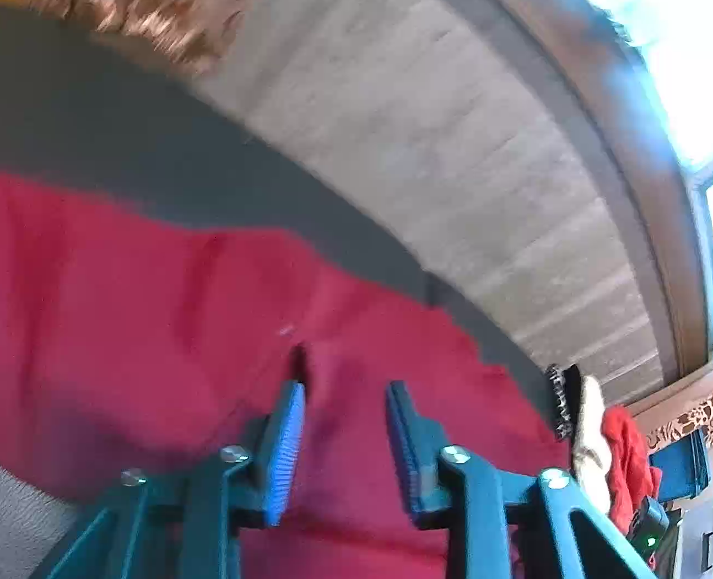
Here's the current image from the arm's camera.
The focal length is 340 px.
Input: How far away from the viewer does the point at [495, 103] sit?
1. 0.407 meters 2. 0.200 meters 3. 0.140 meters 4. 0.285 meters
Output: 1. 0.407 meters
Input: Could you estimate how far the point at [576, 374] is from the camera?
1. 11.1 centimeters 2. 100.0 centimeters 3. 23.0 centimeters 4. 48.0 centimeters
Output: 4. 48.0 centimeters
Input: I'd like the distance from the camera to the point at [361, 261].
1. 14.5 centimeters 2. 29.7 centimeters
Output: 2. 29.7 centimeters
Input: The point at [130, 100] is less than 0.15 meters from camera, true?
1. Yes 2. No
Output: 2. No
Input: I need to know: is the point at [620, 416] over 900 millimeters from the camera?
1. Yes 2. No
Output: 2. No
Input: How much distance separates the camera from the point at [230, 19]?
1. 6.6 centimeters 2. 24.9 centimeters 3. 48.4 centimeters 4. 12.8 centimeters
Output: 2. 24.9 centimeters
